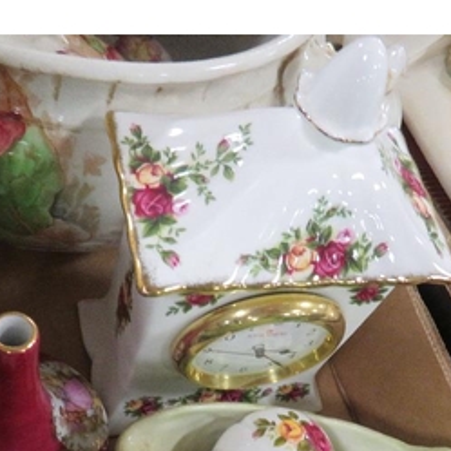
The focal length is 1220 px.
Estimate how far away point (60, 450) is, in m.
0.473
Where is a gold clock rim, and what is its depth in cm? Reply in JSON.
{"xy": [258, 317], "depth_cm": 45.2}
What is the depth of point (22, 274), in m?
0.561
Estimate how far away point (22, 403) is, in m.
0.440
